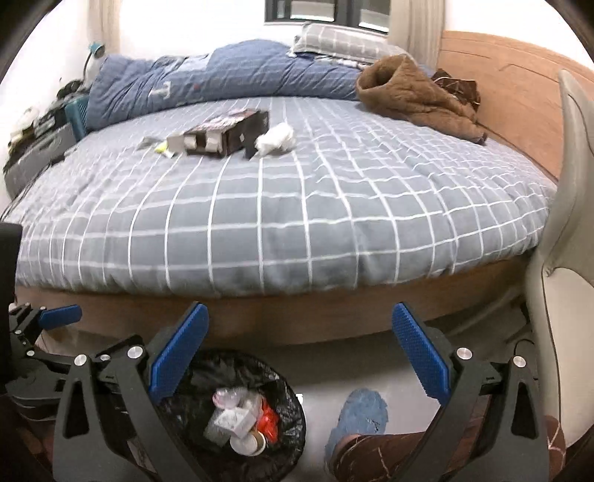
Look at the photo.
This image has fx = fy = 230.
(1) Which is farther away in this picture, the spot at (279, 190) or the spot at (133, 150)?
Solution: spot at (133, 150)
(2) Which is farther away in this picture, the spot at (397, 217) or the spot at (312, 152)?
Solution: spot at (312, 152)
(3) Which is farther away in this picture, the spot at (179, 293) or the spot at (455, 214)?
Solution: spot at (455, 214)
